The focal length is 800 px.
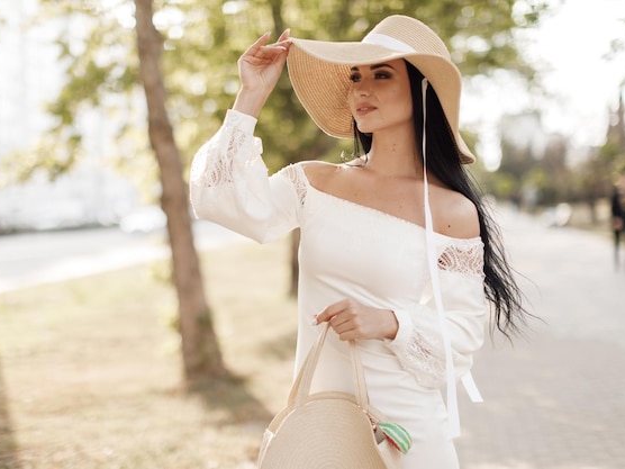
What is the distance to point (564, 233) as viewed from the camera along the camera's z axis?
117 ft

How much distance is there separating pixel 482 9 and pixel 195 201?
21.3 feet

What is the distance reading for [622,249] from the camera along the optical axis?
23941 millimetres

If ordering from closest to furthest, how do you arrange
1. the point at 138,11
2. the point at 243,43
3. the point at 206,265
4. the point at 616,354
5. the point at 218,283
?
the point at 138,11, the point at 616,354, the point at 243,43, the point at 218,283, the point at 206,265

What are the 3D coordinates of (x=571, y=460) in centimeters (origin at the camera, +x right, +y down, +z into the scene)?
(177, 154, 548)

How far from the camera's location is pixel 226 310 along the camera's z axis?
594 inches

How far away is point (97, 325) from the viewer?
13650 millimetres

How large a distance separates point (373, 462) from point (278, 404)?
18.2ft

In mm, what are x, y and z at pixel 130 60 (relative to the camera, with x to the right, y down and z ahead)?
(-2390, -2293, 10453)

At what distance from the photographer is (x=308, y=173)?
2.49 m

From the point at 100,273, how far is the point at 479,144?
39.1ft

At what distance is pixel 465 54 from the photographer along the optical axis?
13225mm

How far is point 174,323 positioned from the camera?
9505 mm

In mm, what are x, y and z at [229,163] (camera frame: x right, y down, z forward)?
(-227, -195, 2190)

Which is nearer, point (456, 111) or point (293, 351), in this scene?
point (456, 111)

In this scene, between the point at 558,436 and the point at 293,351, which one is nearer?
the point at 558,436

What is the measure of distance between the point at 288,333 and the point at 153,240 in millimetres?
2607

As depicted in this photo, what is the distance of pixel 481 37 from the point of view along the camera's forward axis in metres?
12.9

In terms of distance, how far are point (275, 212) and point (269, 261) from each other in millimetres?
24455

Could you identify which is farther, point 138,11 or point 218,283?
point 218,283

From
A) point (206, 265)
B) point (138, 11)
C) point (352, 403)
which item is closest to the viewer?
point (352, 403)

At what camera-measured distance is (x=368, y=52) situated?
229 cm

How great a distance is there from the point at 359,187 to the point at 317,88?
484mm
